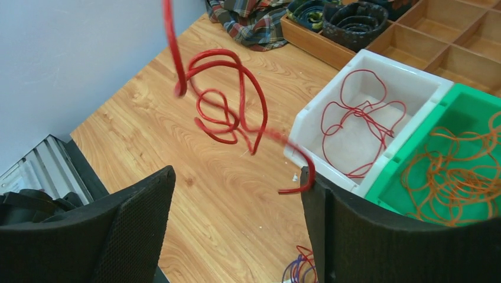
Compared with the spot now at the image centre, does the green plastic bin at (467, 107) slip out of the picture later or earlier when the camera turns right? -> later
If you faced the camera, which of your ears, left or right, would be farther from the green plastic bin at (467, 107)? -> right
